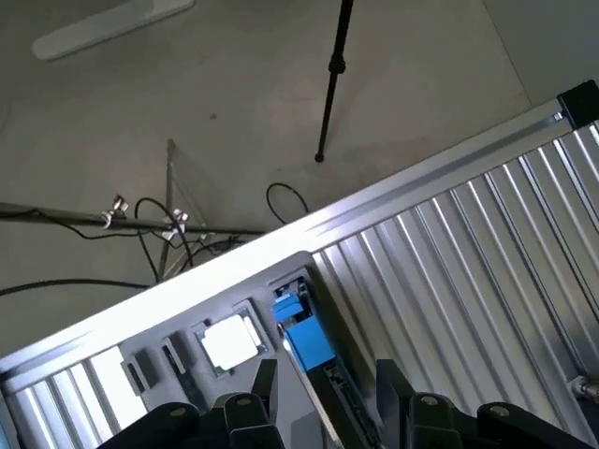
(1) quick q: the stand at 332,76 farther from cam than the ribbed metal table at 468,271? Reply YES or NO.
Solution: YES
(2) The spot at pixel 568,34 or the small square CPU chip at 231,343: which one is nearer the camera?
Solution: That would be the small square CPU chip at 231,343.
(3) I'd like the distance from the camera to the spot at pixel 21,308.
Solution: It's about 120.7 cm away.
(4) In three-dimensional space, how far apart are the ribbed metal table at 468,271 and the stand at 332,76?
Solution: Best guess: 59.1 cm.
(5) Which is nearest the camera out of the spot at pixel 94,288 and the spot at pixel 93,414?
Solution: Looks like the spot at pixel 93,414.
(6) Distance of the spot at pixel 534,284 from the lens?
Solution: Roughly 36.2 cm from the viewpoint.
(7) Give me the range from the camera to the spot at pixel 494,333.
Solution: Somewhere near 35.9 cm.
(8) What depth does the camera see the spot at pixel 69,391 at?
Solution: Its depth is about 36.0 cm.
